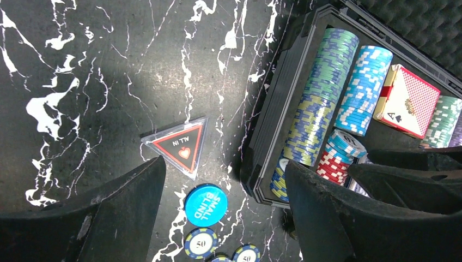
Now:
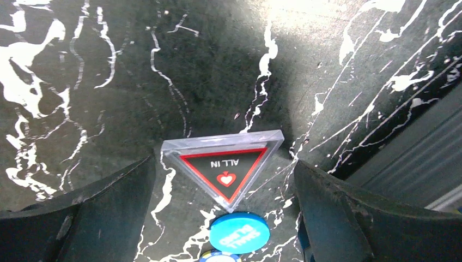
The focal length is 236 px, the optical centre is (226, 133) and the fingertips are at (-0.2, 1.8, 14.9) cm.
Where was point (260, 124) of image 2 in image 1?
[194, 114]
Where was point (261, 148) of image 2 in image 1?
[199, 125]
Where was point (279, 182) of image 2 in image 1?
[218, 153]
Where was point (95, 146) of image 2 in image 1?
[96, 153]
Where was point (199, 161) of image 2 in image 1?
[165, 143]
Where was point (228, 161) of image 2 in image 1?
[182, 139]
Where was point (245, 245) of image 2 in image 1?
[213, 214]
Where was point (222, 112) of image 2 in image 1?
[172, 111]
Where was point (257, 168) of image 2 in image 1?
[201, 141]
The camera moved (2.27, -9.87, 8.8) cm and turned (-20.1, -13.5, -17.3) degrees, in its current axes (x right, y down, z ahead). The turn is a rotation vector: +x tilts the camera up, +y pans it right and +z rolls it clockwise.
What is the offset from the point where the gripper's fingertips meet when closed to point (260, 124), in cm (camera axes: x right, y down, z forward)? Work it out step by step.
In image 1: (194, 114)
Lens distortion: small
Corrected for the turn = (194, 114) rotated by (20.1, 13.5, 17.3) degrees = (271, 24)
Parallax in y = 24 - 124 = -100 px
Pixels from centre = 24 - 133 = -109 px
Depth = (focal length * move down - pixels from centre * move ahead) / parallax = (236 * (-9.87) - (-109) * 8.8) / (-100) = (-2329.32 - (-959.2)) / (-100) = -1370.12 / (-100) = 13.7 cm
Right of the camera = (x - centre x) * depth / focal length = (260 - 226) * 13.7 / 236 = 2.0 cm
Down from the camera = (y - centre y) * depth / focal length = (124 - 133) * 13.7 / 236 = -0.5 cm
Offset = (right, down, depth) - fingertips = (2.0, -0.5, 13.7) - (-0.2, 1.8, 14.9) = (2.2, -2.3, -1.2) cm
Between the fingers? no
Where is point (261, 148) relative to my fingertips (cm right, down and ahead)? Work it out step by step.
In image 1: (199, 125)
Lens distortion: small
Corrected for the turn = (199, 125) rotated by (20.1, 13.5, 17.3) degrees = (272, 38)
Parallax in y = 38 - 148 = -110 px
Pixels from centre = 38 - 133 = -95 px
Depth = (focal length * move down - pixels from centre * move ahead) / parallax = (236 * (-9.87) - (-95) * 8.8) / (-110) = (-2329.32 - (-836)) / (-110) = -1493.32 / (-110) = 13.6 cm
Right of the camera = (x - centre x) * depth / focal length = (261 - 226) * 13.6 / 236 = 2.0 cm
Down from the camera = (y - centre y) * depth / focal length = (148 - 133) * 13.6 / 236 = 0.9 cm
Offset = (right, down, depth) - fingertips = (2.0, 0.9, 13.6) - (-0.2, 1.8, 14.9) = (2.2, -0.9, -1.3) cm
Between the fingers? maybe
